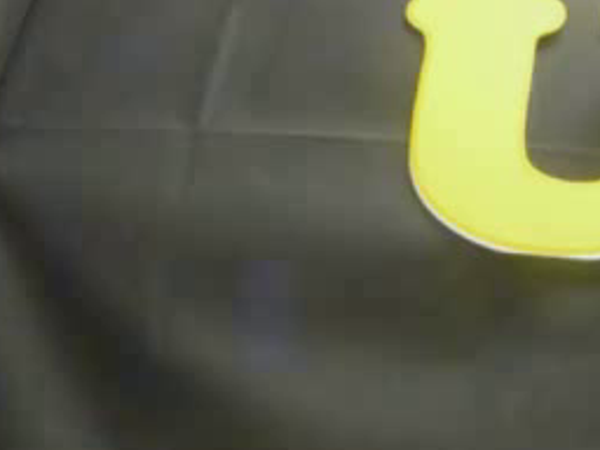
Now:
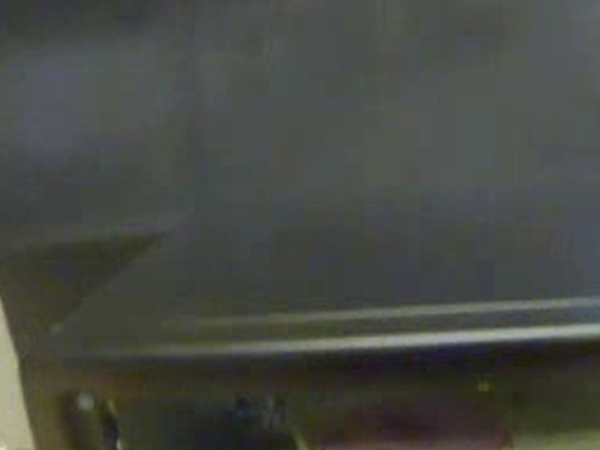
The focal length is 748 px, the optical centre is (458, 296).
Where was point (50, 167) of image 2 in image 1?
[372, 440]
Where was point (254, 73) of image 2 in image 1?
[543, 408]
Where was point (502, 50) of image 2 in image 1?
out of view
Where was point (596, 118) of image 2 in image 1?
out of view
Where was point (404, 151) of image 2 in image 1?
out of view
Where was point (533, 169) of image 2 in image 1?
out of view
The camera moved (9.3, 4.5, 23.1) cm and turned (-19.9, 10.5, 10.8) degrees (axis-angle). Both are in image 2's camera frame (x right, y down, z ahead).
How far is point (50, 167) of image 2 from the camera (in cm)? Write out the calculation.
Match in image 1: (372, 440)
Lens distortion: too large to triangulate
Depth ≈ 49.8 cm
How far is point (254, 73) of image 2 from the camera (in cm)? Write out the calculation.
Match in image 1: (543, 408)
Lens distortion: too large to triangulate
Depth ≈ 49.9 cm
